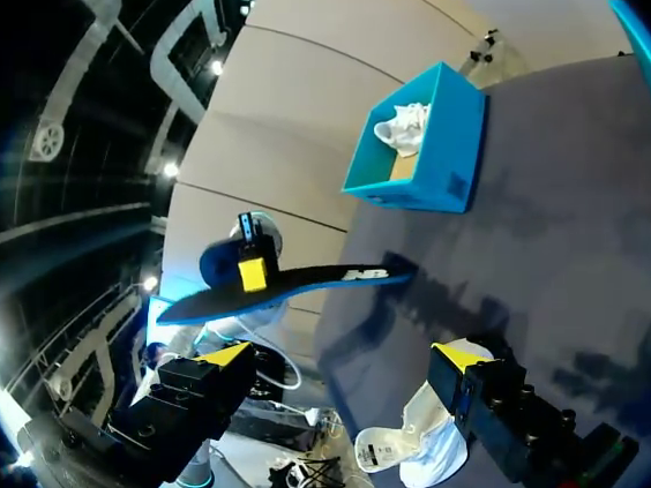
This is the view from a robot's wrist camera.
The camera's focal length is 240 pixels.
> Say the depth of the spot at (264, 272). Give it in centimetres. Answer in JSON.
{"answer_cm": 24.4}
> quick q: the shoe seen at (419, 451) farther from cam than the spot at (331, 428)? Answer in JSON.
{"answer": false}
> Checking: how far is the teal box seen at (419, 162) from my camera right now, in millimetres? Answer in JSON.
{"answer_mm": 369}
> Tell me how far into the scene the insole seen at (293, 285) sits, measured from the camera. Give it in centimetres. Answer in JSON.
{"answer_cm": 21.7}
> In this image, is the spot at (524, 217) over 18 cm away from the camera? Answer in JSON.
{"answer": true}
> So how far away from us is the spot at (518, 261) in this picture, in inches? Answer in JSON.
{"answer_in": 10.9}
